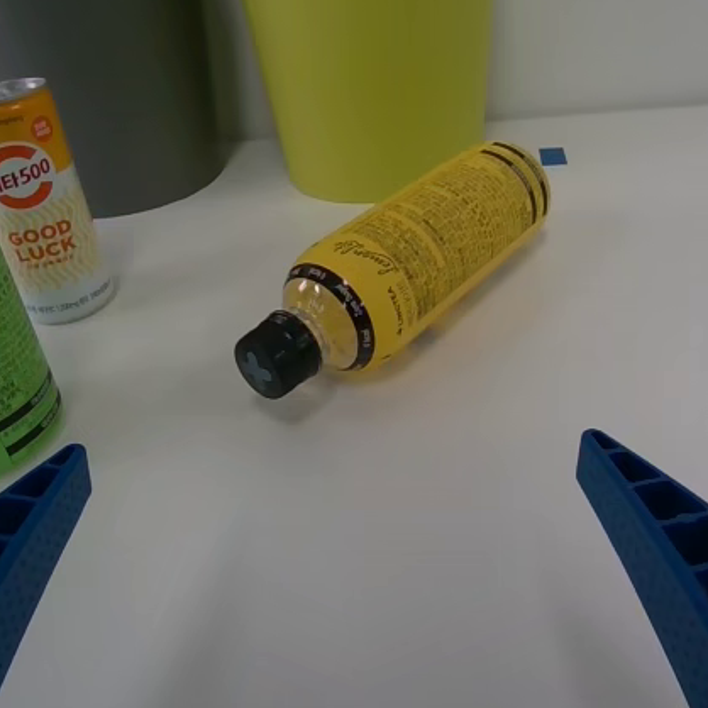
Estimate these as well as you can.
If this photo were flipped left-to-right, would the can at x=16, y=148 appear to the right or left of the yellow bottle at x=371, y=287?
Right.
If this image were mirrored left-to-right, would the yellow bottle at x=371, y=287 then be to the right or left of the can at x=16, y=148?
Left.
In image coordinates where y increases downward, which object has the bigger y value: the yellow bottle at x=371, y=287 or the can at x=16, y=148?
The yellow bottle.
